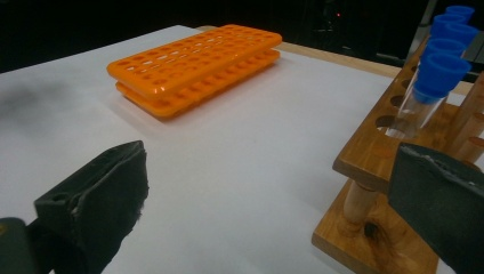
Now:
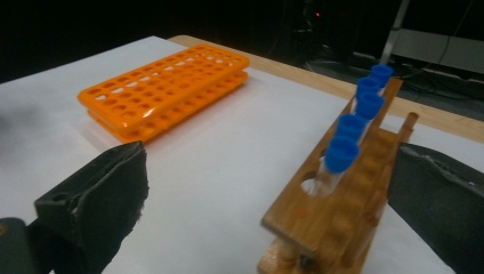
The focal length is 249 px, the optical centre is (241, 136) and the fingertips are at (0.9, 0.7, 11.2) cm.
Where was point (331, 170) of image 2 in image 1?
[427, 96]
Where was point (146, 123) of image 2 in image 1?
[176, 95]
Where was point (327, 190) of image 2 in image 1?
[413, 128]
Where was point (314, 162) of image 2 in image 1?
[386, 108]
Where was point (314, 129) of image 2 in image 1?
[357, 104]
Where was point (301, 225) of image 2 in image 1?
[388, 165]
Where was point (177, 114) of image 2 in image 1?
[208, 87]
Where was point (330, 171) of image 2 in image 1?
[423, 99]
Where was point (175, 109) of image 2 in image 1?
[205, 82]
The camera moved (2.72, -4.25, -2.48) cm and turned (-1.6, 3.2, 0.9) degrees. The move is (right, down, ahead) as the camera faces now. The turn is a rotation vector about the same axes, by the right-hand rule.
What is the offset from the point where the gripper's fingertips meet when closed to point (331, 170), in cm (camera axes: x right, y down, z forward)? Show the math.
In image 1: (427, 96)
Lens distortion: small
Corrected for the turn = (427, 96) rotated by (1.6, -3.2, -0.9) degrees = (406, 88)
Shift in y = 88 - 170 = -82 px
Pixels from centre = 88 - 136 = -48 px
Depth = (focal length * move down - pixels from centre * move ahead) / shift = (249 * (-4.25) - (-48) * (-2.48)) / (-82) = (-1058.25 - 119.04) / (-82) = -1177.29 / (-82) = 14.4 cm
Right of the camera = (x - centre x) * depth / focal length = (331 - 241) * 14.4 / 249 = 5.2 cm
Down from the camera = (y - centre y) * depth / focal length = (170 - 136) * 14.4 / 249 = 2.0 cm
From the fingertips = (right, down, depth) - fingertips = (5.2, 2.0, 14.4) - (0.9, 0.7, 11.2) = (4.3, 1.3, 3.2) cm
Would the fingertips close on that exact spot? no
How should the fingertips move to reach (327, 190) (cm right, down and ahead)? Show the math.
In image 1: (413, 128)
Lens distortion: small
Corrected for the turn = (413, 128) rotated by (1.6, -3.2, -0.9) degrees = (393, 119)
Shift in y = 119 - 190 = -71 px
Pixels from centre = 119 - 136 = -17 px
Depth = (focal length * move down - pixels from centre * move ahead) / shift = (249 * (-4.25) - (-17) * (-2.48)) / (-71) = (-1058.25 - 42.16) / (-71) = -1100.41 / (-71) = 15.5 cm
Right of the camera = (x - centre x) * depth / focal length = (327 - 241) * 15.5 / 249 = 5.4 cm
Down from the camera = (y - centre y) * depth / focal length = (190 - 136) * 15.5 / 249 = 3.4 cm
From the fingertips = (right, down, depth) - fingertips = (5.4, 3.4, 15.5) - (0.9, 0.7, 11.2) = (4.5, 2.7, 4.3) cm
Would the fingertips close on that exact spot? no
